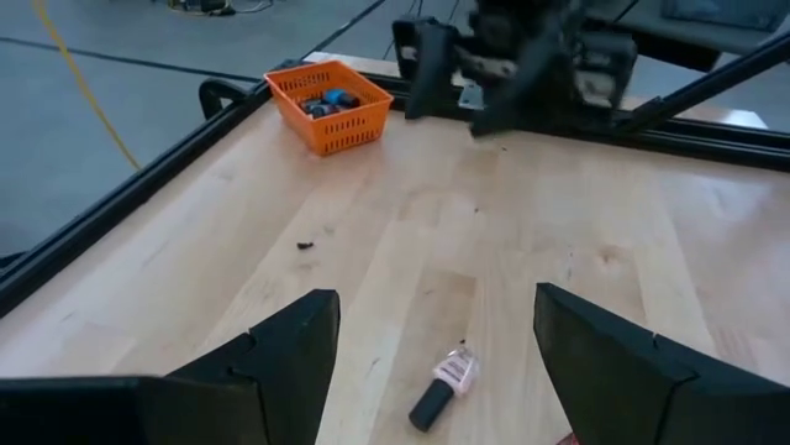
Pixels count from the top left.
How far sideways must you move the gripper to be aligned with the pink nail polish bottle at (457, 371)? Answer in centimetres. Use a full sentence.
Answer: Compared with the fingertips, the pink nail polish bottle at (457, 371) sits off to the side by 2.9 centimetres right.
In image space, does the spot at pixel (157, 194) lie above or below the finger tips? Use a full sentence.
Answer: The spot at pixel (157, 194) appears above the finger tips in the camera image.
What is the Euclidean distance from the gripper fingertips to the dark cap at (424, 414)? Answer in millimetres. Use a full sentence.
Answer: The gap between the jaw tips and the dark cap at (424, 414) is about 169 millimetres.
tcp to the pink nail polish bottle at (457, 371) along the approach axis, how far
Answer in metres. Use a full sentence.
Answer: The approach depth from the fingertips to the pink nail polish bottle at (457, 371) is about 0.123 metres.
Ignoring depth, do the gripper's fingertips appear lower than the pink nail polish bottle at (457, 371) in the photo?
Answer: No.
